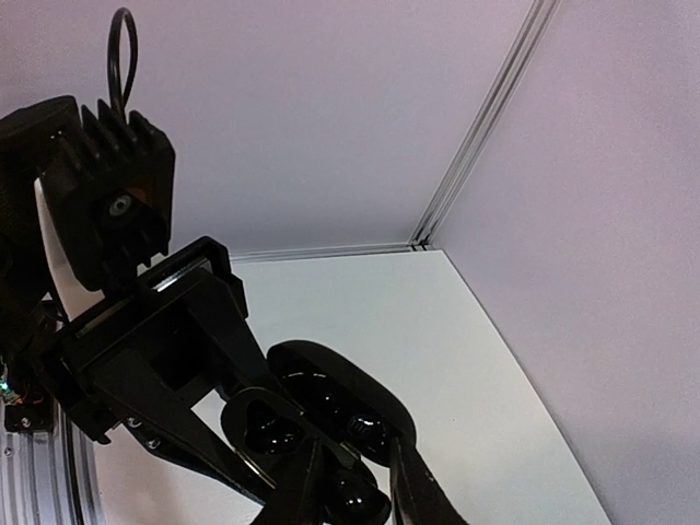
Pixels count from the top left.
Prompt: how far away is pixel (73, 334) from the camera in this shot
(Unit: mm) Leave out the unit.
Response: 115

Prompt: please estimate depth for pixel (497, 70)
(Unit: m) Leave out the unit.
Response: 0.60

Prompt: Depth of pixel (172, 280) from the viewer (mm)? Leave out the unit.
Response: 147

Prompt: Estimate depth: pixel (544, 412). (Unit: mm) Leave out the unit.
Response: 579

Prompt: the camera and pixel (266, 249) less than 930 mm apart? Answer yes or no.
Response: yes

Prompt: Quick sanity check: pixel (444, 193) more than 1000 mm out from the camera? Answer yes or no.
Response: no

